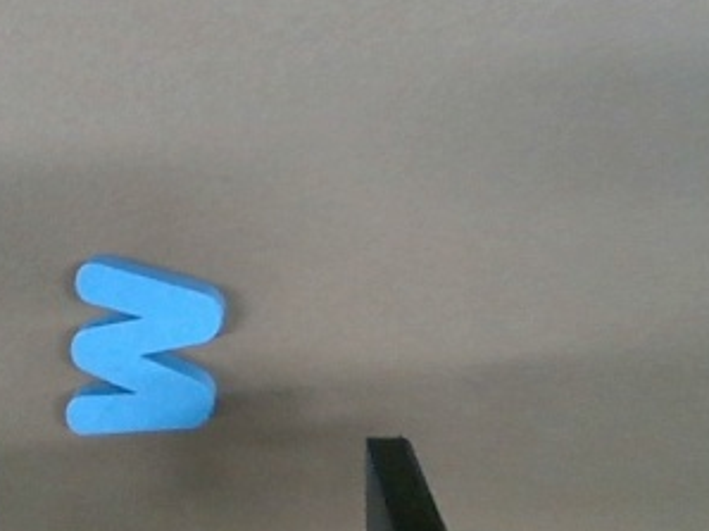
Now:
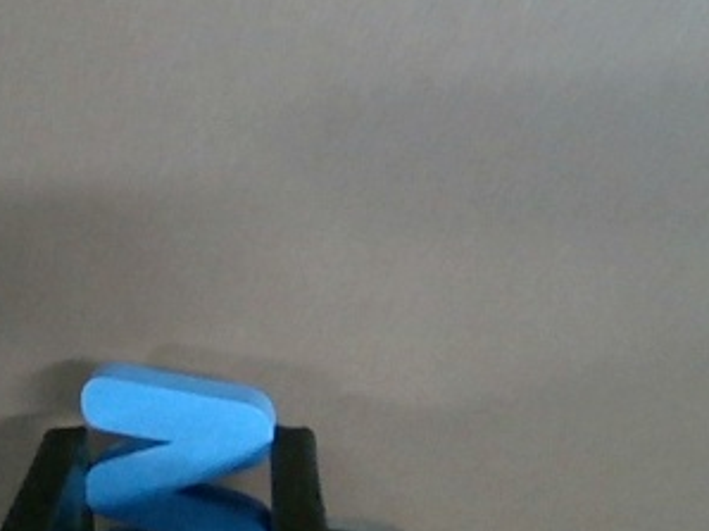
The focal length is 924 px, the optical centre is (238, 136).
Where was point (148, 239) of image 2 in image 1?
out of view
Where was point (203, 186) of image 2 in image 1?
out of view
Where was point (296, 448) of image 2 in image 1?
on the gripper
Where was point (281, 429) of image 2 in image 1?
on the gripper
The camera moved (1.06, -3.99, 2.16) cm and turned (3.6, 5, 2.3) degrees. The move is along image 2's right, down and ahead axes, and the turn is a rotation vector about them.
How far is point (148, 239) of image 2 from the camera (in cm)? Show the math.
In image 1: out of view, so can't triangulate
Estimated depth ≈ 17.2 cm
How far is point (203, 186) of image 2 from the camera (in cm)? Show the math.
In image 1: out of view, so can't triangulate
Estimated depth ≈ 17.2 cm
